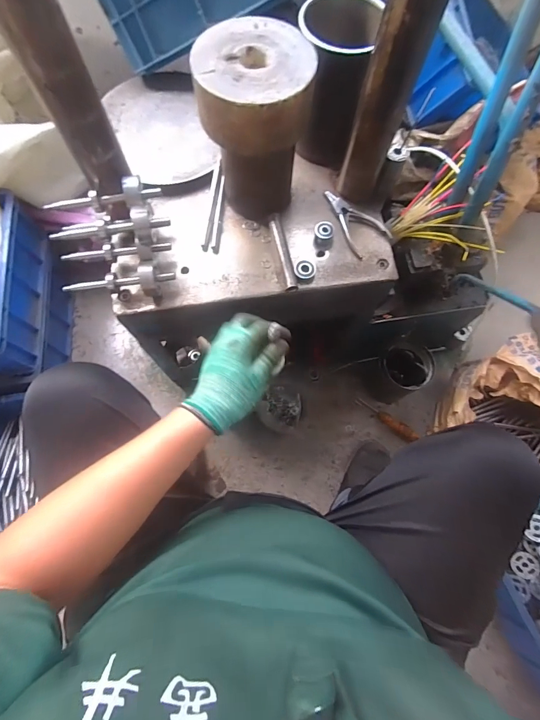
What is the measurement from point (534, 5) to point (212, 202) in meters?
0.475

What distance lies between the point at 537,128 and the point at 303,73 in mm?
1097

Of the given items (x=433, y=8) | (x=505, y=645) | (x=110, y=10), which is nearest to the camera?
(x=433, y=8)

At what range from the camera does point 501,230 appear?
106.3 centimetres

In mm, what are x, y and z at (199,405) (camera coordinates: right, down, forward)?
(-81, 53, 414)

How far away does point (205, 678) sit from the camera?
0.741 feet

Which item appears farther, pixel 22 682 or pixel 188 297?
pixel 188 297

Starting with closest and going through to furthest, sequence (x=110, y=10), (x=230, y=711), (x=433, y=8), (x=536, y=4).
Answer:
1. (x=230, y=711)
2. (x=433, y=8)
3. (x=536, y=4)
4. (x=110, y=10)

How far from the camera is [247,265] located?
1.924 feet

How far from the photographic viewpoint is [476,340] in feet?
3.389

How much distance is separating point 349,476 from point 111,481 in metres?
0.617

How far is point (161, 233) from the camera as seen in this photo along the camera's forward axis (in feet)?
1.978

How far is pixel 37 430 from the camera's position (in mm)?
471

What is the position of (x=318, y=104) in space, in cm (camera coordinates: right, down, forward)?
(7.8, -40.9, 57.3)

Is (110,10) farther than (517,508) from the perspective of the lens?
Yes

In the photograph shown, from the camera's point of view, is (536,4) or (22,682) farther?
(536,4)

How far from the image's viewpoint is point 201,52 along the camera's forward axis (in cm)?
41.8

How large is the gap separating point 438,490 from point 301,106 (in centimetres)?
51.0

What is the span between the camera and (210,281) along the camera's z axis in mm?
573

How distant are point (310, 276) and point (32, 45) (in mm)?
412

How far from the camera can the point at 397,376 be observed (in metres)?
0.864

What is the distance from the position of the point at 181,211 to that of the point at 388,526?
59.4 centimetres

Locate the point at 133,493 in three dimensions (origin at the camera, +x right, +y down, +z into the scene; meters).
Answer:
(-0.149, 0.145, 0.389)
